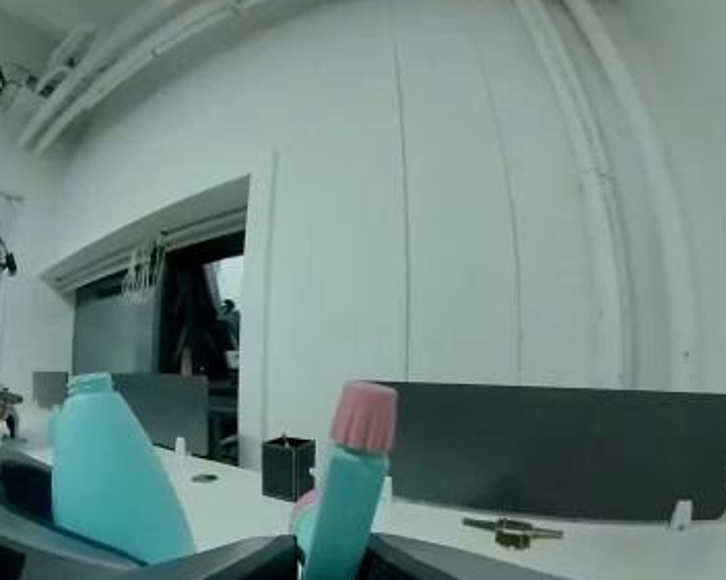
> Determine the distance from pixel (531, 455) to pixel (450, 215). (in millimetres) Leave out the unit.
643
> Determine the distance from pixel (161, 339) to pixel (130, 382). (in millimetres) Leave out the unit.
551
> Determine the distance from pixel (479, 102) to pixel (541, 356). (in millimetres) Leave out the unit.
784
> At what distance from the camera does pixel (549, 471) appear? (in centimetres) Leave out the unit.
44.6
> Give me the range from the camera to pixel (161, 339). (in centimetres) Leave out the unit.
135.1
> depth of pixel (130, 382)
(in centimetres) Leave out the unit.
84.8
